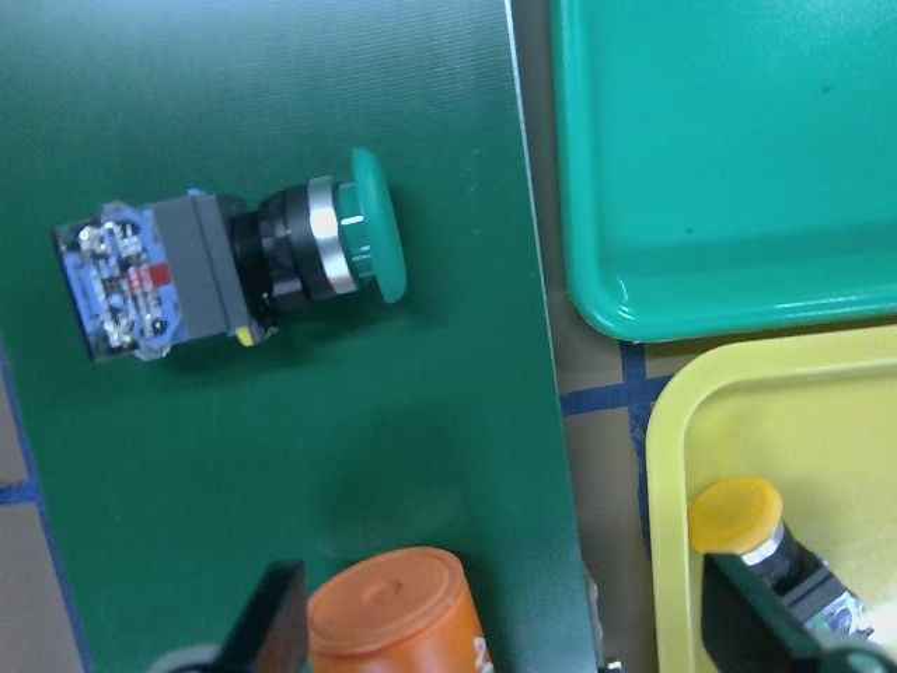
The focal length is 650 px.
Q: What's the left-right separation from the fingertips to the orange cylinder near (400, 617)?
[a] right by 2.4cm [b] left by 2.4cm
A: b
Q: How far off is the orange cylinder near (400, 617) from whoever took this picture?
[a] 61.1cm [b] 15.7cm [c] 31.0cm [d] 8.0cm
A: b
